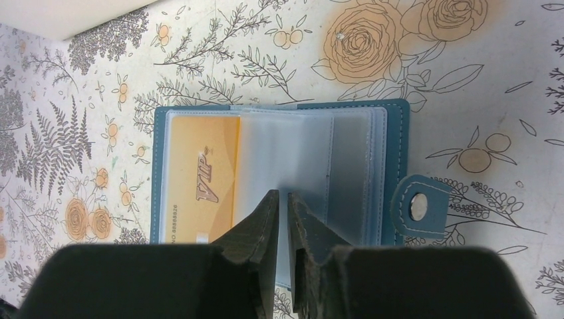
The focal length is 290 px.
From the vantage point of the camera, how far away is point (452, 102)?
126 mm

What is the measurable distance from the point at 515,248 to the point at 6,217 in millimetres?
487

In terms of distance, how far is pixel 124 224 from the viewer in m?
0.234

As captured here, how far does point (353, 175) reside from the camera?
0.453ft

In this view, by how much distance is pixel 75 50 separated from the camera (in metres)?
0.276

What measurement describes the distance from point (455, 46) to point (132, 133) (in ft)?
0.745

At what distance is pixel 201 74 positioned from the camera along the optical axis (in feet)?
0.647

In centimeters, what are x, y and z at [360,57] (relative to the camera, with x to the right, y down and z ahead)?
(3.8, -5.4, 14.6)

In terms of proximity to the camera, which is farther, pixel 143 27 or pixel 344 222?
pixel 143 27

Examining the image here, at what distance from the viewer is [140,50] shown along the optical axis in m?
0.230

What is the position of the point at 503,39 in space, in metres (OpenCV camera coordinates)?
(0.091, -0.051, 0.118)

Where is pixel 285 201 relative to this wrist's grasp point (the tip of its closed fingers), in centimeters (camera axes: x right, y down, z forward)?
(0.1, 0.2, 0.6)

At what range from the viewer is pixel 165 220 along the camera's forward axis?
0.184 meters

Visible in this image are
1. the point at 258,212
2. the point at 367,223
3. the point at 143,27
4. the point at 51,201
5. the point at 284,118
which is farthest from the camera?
the point at 51,201

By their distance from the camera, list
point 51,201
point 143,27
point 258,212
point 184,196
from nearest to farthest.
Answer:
point 258,212 < point 184,196 < point 143,27 < point 51,201

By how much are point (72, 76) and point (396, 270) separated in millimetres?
344

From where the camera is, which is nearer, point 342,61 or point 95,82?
point 342,61

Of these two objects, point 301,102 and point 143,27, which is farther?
point 143,27

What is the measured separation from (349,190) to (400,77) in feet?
0.194

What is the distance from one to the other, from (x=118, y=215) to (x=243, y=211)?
137 millimetres

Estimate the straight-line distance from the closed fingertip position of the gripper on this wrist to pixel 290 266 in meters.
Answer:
0.036

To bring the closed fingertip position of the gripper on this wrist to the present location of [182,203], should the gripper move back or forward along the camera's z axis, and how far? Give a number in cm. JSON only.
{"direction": "forward", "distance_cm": 3.0}

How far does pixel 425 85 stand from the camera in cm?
13.1

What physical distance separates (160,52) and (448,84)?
0.645 feet

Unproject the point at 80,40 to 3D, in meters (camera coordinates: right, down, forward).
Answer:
(-0.195, -0.117, 0.272)

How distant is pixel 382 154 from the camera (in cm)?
13.2

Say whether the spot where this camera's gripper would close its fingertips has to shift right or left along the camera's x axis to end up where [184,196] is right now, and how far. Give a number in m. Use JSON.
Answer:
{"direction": "left", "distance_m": 0.061}
